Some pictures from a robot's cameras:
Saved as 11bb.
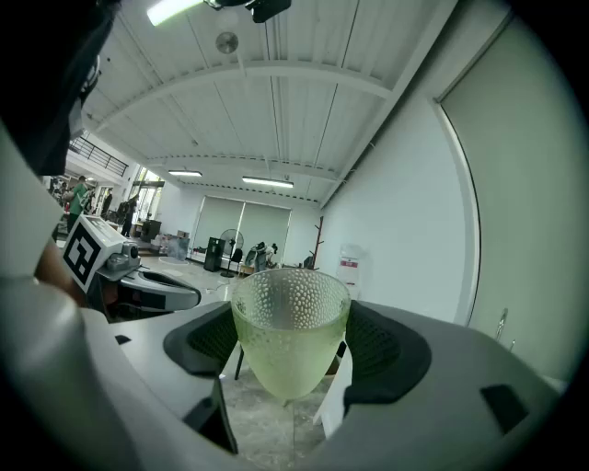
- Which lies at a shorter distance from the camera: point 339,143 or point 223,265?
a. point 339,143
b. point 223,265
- a
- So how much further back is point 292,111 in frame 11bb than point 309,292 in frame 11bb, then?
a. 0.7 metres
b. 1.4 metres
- b
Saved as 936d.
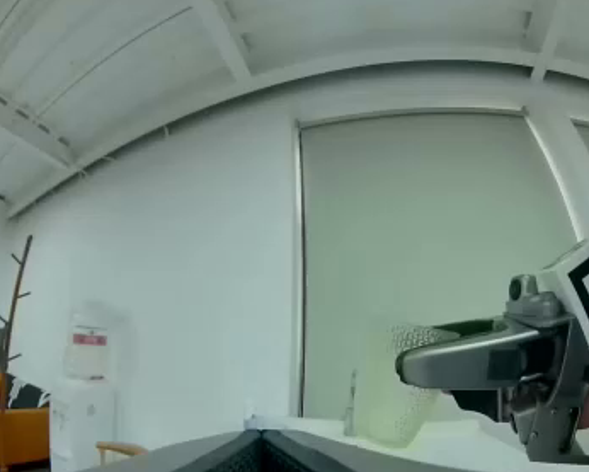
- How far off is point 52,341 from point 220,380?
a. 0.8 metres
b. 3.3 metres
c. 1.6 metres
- c
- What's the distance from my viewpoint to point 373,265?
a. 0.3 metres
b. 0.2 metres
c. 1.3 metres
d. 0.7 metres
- c
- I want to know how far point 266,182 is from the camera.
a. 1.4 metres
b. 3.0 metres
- a
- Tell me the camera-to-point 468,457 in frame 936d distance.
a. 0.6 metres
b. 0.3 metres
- a
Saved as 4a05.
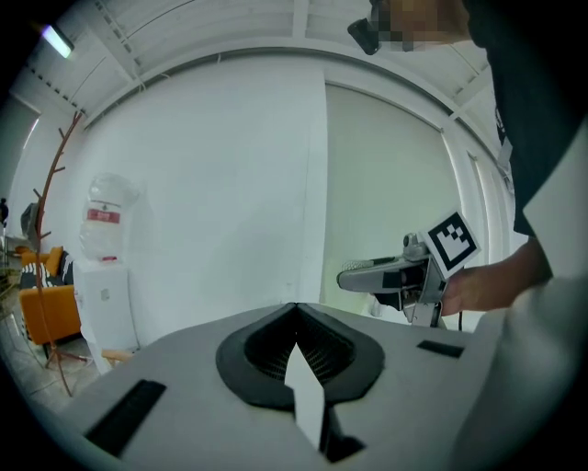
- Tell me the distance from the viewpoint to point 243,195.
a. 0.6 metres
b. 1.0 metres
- a
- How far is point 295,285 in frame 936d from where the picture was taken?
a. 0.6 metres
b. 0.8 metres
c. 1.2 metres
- c
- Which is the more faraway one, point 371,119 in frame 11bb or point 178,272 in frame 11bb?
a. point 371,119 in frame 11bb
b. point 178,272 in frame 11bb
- b
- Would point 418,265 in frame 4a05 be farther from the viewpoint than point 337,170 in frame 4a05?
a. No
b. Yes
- a
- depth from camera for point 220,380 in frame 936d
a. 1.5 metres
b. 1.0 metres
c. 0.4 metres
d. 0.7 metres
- b
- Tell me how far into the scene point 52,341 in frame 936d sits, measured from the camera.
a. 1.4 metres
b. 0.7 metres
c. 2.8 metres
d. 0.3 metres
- a
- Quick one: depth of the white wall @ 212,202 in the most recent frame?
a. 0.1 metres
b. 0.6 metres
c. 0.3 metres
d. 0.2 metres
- b
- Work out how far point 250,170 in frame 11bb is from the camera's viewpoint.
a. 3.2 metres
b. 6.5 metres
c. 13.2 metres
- a
